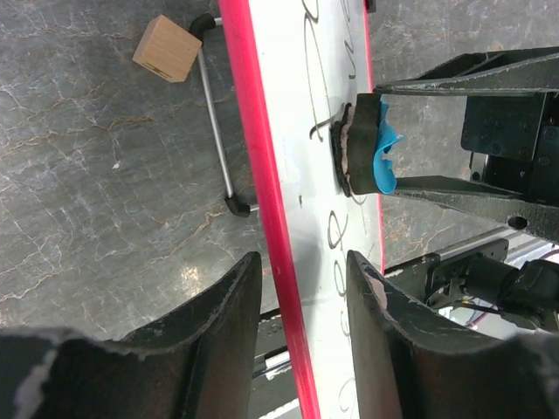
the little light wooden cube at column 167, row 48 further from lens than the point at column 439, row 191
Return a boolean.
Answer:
true
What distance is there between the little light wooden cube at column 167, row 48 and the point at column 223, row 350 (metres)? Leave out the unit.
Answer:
0.223
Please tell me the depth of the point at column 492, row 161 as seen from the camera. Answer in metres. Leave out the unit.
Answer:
0.234
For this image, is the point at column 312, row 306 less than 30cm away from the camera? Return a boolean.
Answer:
true
